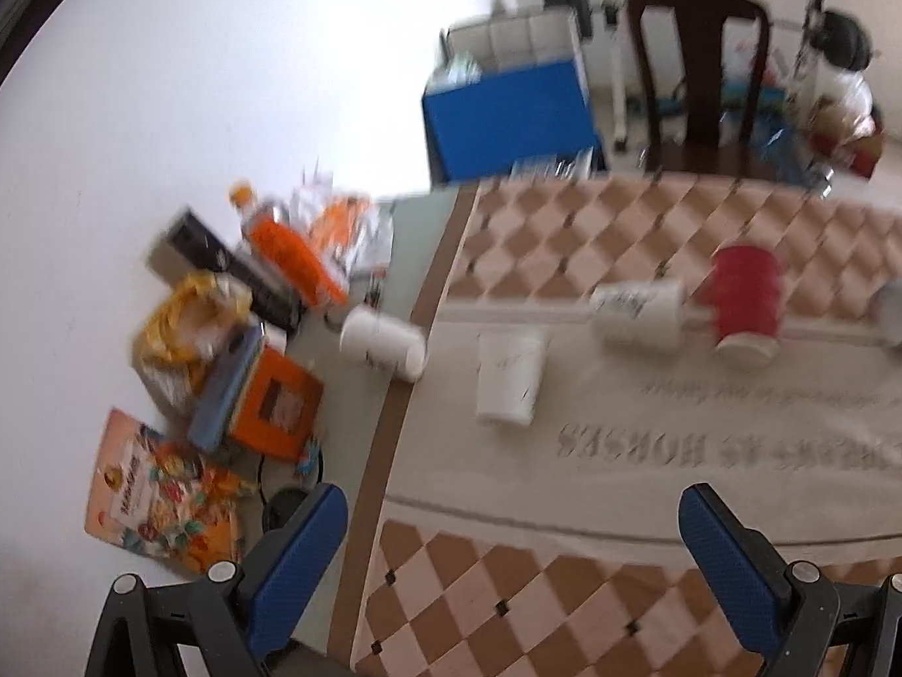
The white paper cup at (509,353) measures 0.060 m across.
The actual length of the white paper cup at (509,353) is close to 0.090 m.
